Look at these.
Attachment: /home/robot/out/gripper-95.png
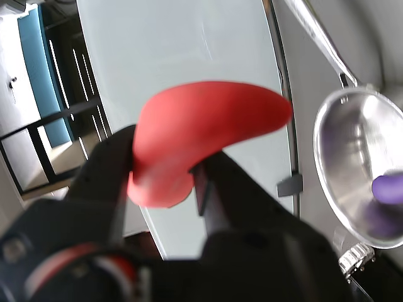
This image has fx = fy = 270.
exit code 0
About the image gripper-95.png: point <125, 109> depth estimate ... 51.2 centimeters
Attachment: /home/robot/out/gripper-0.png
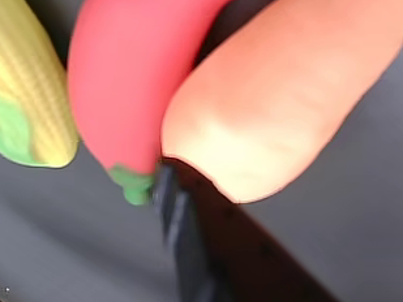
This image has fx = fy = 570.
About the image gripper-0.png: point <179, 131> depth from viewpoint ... 16.3 centimeters
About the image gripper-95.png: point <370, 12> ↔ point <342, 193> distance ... 27.9 centimeters
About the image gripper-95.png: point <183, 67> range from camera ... 50.9 centimeters
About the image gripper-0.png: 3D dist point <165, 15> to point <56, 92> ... 7.5 centimeters
